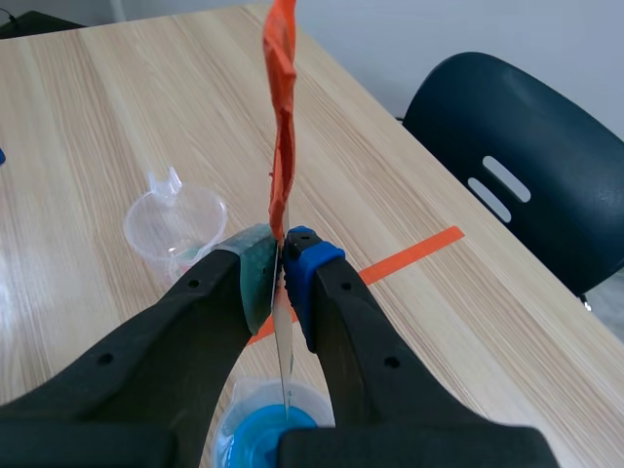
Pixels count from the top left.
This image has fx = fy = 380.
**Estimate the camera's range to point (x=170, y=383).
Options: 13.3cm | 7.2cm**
7.2cm

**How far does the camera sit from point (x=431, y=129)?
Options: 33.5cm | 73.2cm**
73.2cm

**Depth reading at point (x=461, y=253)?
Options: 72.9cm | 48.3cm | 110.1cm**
48.3cm

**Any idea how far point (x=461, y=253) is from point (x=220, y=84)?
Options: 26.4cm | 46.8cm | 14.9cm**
46.8cm

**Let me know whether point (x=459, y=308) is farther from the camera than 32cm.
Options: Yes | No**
Yes

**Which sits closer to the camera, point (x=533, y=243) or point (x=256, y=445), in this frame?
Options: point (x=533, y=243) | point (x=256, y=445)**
point (x=256, y=445)

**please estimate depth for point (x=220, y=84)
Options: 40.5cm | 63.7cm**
63.7cm

